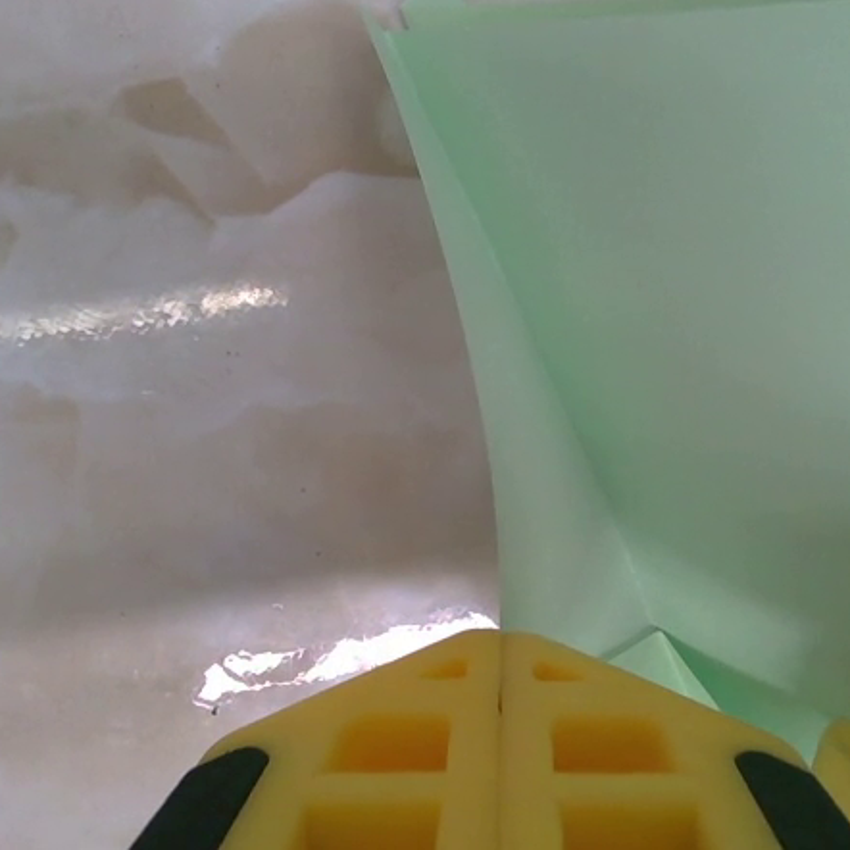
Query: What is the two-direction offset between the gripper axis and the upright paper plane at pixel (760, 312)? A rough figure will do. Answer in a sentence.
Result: To line the gripper up with the upright paper plane at pixel (760, 312) in its own frame, it should move 3 cm to the right and 4 cm up.
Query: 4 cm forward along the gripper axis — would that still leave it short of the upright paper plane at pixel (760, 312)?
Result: no
